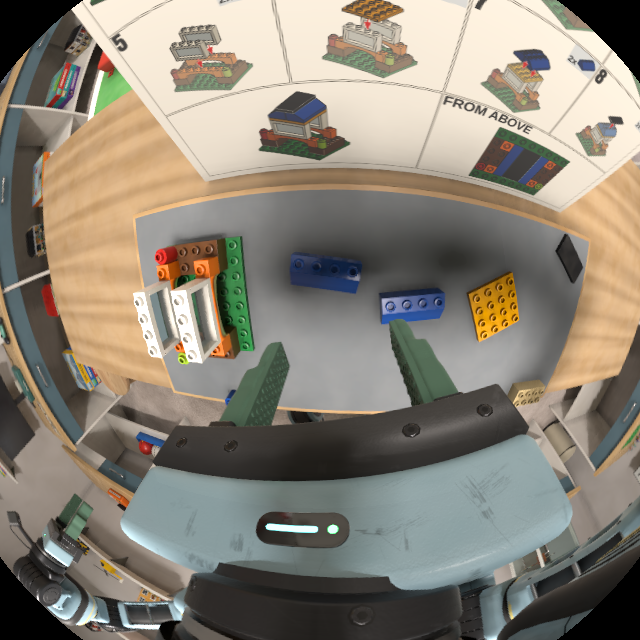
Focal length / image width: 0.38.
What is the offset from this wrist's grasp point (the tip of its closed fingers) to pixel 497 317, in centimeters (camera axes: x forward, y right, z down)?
(7.1, 19.2, -1.9)

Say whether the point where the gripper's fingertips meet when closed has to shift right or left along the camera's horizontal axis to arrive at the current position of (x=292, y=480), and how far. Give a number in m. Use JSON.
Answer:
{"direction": "left", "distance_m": 0.017}

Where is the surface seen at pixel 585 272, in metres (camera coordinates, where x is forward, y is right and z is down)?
(0.185, 0.379, -0.068)

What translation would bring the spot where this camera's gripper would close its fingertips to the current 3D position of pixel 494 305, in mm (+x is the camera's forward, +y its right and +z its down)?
(62, 179, -32)

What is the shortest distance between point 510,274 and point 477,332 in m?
0.077

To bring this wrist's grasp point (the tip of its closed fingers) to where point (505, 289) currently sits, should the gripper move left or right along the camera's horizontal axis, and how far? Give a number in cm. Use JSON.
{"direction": "right", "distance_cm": 19.4}

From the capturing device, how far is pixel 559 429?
3.920 ft

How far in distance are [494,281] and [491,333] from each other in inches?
2.47

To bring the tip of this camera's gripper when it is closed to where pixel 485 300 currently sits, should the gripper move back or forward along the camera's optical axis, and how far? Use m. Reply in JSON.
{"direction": "forward", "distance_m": 0.065}

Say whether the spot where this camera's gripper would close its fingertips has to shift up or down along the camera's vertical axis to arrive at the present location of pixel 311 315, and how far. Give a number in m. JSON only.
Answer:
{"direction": "up", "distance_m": 0.021}

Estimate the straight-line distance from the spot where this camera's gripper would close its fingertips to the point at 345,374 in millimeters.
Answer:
133

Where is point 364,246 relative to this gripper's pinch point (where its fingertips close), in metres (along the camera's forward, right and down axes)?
(0.065, 0.031, -0.085)

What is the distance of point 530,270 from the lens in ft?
0.660

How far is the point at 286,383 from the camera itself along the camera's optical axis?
0.941ft

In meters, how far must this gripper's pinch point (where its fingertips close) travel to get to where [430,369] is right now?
0.071

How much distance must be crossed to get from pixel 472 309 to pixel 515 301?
0.063 metres

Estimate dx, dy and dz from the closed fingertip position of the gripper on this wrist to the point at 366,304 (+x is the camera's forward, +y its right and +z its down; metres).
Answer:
(0.087, 0.036, -0.032)

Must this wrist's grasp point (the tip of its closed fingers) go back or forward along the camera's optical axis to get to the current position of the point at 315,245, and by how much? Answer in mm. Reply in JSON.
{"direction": "forward", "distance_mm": 68}

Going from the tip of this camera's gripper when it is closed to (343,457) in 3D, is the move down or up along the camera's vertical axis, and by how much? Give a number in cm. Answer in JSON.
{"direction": "down", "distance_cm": 1.7}

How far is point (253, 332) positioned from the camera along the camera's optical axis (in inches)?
10.34
